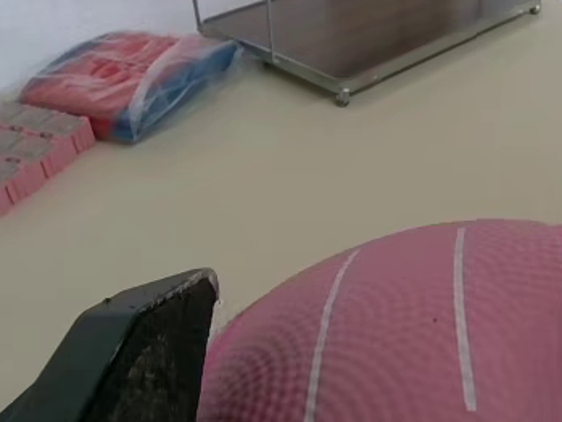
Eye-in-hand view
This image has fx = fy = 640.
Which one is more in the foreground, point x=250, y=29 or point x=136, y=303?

Point x=136, y=303.

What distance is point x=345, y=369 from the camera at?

Approx. 3.1 inches.

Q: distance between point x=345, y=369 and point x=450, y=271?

Approx. 0.9 inches.

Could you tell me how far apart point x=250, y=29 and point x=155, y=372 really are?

Approx. 21.7 inches.

